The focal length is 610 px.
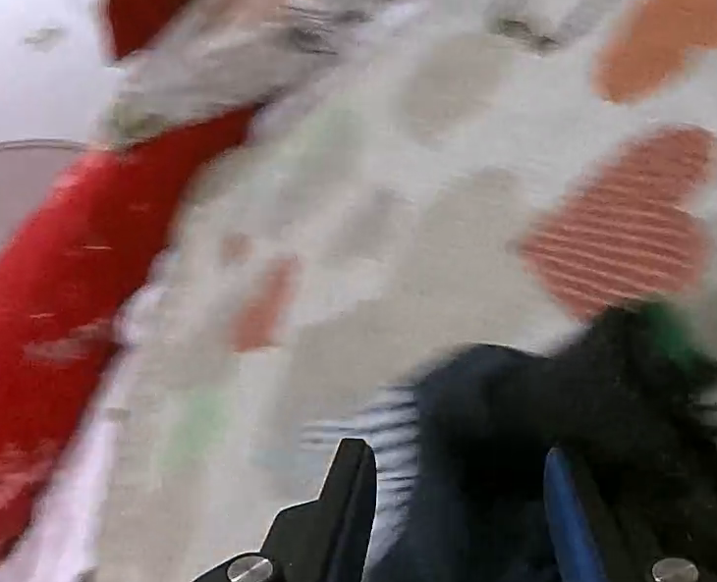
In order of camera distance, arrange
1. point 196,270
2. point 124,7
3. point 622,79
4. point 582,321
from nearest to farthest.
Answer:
point 582,321, point 622,79, point 196,270, point 124,7

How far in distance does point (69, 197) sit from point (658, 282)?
83.1cm

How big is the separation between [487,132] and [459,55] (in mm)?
112

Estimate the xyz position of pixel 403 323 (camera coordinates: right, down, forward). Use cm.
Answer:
(2.2, 1.6, 30.1)

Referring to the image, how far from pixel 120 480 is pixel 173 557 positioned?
195mm

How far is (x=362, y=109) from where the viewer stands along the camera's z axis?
49.1 centimetres

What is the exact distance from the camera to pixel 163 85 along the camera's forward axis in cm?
74.3

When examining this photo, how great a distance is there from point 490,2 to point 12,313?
75.8 cm

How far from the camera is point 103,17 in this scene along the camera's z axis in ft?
2.471

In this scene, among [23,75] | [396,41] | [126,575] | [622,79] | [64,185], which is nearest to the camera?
[622,79]

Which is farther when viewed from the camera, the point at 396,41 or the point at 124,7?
the point at 124,7

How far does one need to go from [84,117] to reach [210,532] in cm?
197.3

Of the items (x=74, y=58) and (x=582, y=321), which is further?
(x=74, y=58)

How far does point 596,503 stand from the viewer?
91 millimetres

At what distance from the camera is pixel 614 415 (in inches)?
5.05

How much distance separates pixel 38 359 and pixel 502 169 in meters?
0.750

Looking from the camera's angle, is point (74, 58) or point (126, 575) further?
point (74, 58)

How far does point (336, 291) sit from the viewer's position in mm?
373

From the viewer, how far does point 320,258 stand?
41.4cm

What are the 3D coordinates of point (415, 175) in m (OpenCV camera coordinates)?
(0.035, -0.072, 0.368)

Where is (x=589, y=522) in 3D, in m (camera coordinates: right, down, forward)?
(0.036, 0.037, 0.086)

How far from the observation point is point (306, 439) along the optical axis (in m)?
0.317

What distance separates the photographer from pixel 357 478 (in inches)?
4.29
